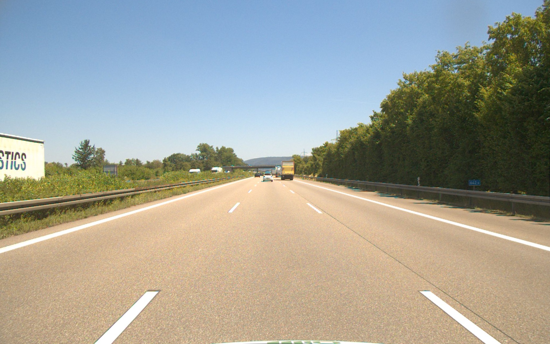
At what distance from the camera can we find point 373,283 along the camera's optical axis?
6471mm

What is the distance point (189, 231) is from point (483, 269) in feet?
23.6

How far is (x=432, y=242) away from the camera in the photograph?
10.3 m

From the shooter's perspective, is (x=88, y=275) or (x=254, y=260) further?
(x=254, y=260)

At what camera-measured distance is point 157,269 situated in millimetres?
7288

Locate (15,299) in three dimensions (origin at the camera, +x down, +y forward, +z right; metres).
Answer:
(1.50, 5.59, -3.19)

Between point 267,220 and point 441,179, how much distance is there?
21.7m

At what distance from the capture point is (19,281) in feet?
21.1

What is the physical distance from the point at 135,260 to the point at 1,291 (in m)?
2.34

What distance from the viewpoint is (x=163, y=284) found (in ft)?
20.9

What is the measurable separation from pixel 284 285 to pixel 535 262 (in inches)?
188

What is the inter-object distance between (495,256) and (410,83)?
113ft

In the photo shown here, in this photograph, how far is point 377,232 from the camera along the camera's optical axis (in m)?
12.1

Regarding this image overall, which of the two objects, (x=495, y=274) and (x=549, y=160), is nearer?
(x=495, y=274)

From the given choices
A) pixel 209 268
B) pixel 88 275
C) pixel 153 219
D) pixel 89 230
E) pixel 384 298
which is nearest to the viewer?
pixel 384 298

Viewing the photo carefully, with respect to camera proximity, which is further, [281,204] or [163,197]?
[163,197]

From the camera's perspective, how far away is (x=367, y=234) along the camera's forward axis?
1168 cm

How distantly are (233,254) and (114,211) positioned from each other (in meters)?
10.8

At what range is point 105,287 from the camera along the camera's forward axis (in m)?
6.12

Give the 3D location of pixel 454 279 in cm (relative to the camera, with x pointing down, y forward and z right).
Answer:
(156, 683, 258)

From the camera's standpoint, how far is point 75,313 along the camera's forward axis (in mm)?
5001

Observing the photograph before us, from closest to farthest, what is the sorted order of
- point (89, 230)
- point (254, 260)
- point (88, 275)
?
point (88, 275)
point (254, 260)
point (89, 230)

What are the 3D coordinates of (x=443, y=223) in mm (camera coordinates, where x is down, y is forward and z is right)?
(1604, 14417, 5117)
